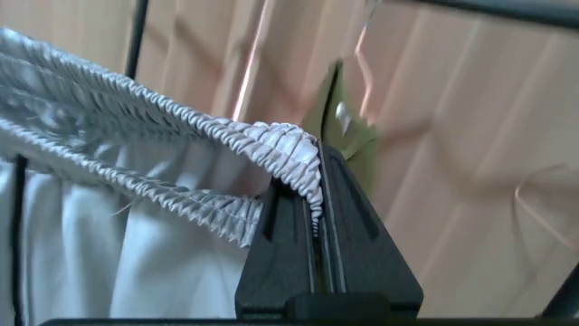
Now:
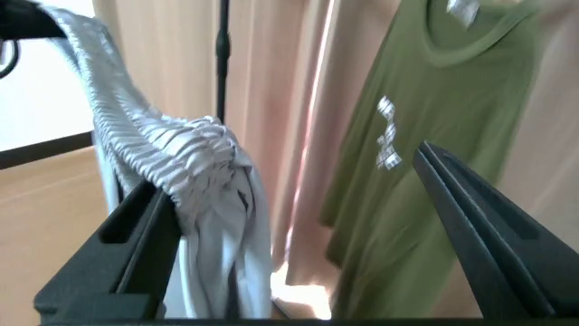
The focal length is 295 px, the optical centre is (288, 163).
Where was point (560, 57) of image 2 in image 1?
[426, 159]
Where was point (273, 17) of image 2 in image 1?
[183, 86]
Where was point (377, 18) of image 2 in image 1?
[284, 103]
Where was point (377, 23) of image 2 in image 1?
[284, 108]
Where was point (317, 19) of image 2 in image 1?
[228, 94]
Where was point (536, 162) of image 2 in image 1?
[415, 245]
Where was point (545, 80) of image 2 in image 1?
[418, 176]
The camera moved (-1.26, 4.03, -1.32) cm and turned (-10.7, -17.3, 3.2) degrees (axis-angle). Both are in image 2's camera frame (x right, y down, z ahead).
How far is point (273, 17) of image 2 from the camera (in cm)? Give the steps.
Match in image 1: (183, 86)
Lens distortion: small
Without the rotation = (183, 86) rotated by (10.7, 17.3, -3.2) degrees = (267, 34)
Shift in y = 34 - 17 = 17 px
Pixels from centre = 34 - 163 = -129 px
Depth = (focal length · move down - pixels from centre · move ahead) / shift = (295 · 4.03 - (-129) · (-1.32)) / 17 = (1188.85 - 170.28) / 17 = 1018.57 / 17 = 59.9 cm
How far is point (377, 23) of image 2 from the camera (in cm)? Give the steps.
Match in image 1: (284, 108)
Lens distortion: small
Without the rotation = (284, 108) rotated by (10.7, 17.3, -3.2) degrees = (373, 42)
Shift in y = 42 - 23 = 19 px
Pixels from centre = 42 - 163 = -121 px
Depth = (focal length · move down - pixels from centre · move ahead) / shift = (295 · 4.03 - (-121) · (-1.32)) / 19 = (1188.85 - 159.72) / 19 = 1029.13 / 19 = 54.2 cm
